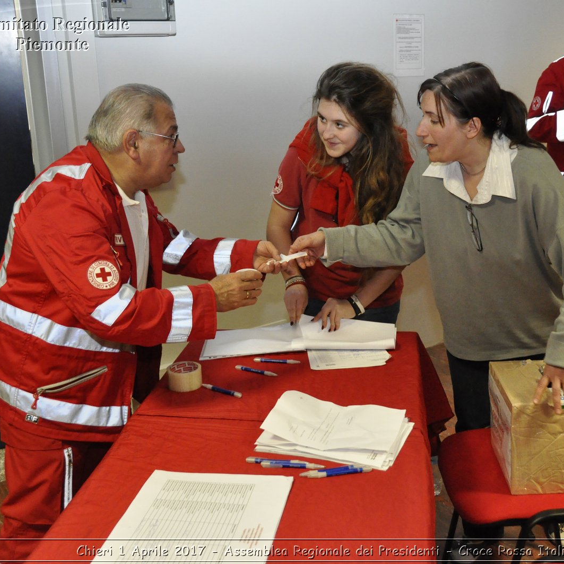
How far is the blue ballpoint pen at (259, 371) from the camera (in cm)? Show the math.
Edge pixels: (234, 366), (277, 375)
True size across the view: about 13.2 cm
Apparent size = sqrt((277 - 234)^2 + (375 - 366)^2) = 44 px
Focal length: about 640 px
Distance = focal length * true size / apparent size = 640 * 13.2 / 44 = 192.0 cm
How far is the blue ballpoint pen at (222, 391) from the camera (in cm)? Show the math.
Edge pixels: (201, 385), (242, 396)
True size across the view: about 12.0 cm
Apparent size = sqrt((242 - 201)^2 + (396 - 385)^2) = 42 px
Distance = focal length * true size / apparent size = 640 * 12.0 / 42 = 182.9 cm
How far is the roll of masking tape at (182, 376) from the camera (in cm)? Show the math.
Edge pixels: (167, 376), (201, 376)
True size across the view: about 10.0 cm
Apparent size = 201 - 167 = 34 px
Distance = focal length * true size / apparent size = 640 * 10.0 / 34 = 188.2 cm
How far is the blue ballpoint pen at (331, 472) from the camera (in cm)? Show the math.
Edge pixels: (300, 476), (370, 467)
True size across the view: about 15.8 cm
Apparent size = sqrt((370 - 300)^2 + (476 - 467)^2) = 71 px
Distance = focal length * true size / apparent size = 640 * 15.8 / 71 = 142.4 cm
